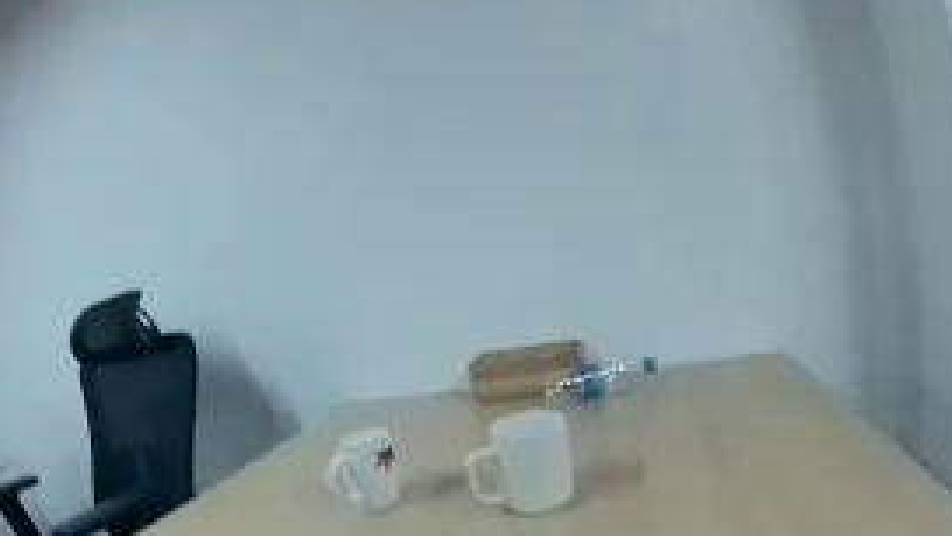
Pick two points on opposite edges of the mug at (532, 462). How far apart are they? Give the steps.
Physical size ≈ 11.7 cm
Edges: (467, 462), (572, 462)
Size in the image = 572 - 467 = 105 px
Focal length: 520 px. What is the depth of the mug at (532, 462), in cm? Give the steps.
Distance = focal length · physical size / size in the image = 520 · 11.7 / 105 = 57.9 cm
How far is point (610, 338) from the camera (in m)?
1.044
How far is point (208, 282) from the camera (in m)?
1.375
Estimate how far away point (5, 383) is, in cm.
187.0
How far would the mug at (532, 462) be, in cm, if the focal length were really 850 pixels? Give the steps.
Distance = focal length · physical size / size in the image = 850 · 11.7 / 105 = 94.7 cm
